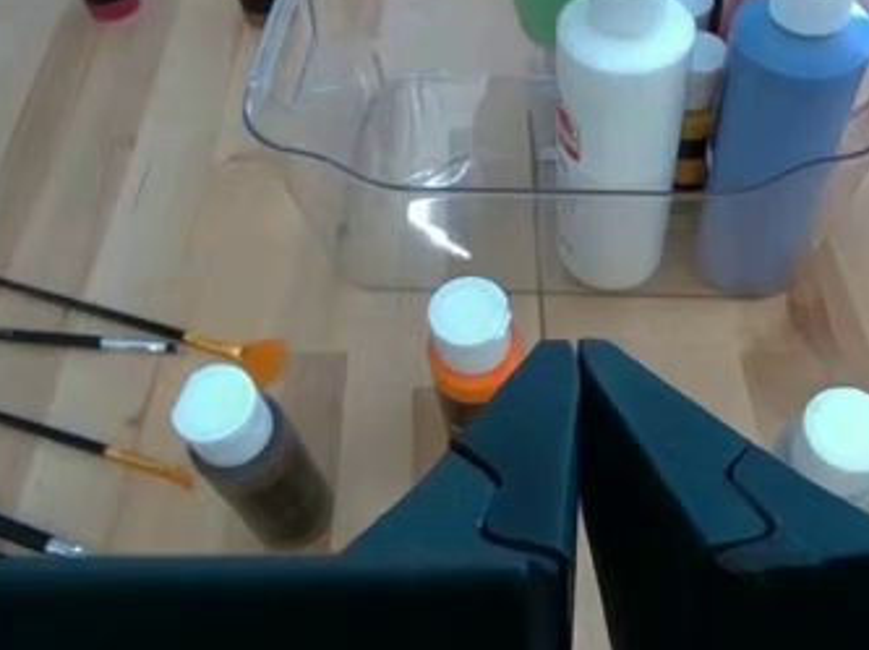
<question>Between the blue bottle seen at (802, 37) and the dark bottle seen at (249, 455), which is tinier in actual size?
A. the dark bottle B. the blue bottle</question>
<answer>A.</answer>
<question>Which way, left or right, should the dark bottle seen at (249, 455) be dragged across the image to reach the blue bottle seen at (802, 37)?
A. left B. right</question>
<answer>B.</answer>
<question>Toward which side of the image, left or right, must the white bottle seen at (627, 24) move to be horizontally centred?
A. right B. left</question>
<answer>B.</answer>
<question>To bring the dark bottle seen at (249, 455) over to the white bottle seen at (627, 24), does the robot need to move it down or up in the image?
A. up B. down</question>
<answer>A.</answer>
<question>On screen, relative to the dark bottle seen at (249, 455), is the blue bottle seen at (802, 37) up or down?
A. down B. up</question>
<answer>B.</answer>
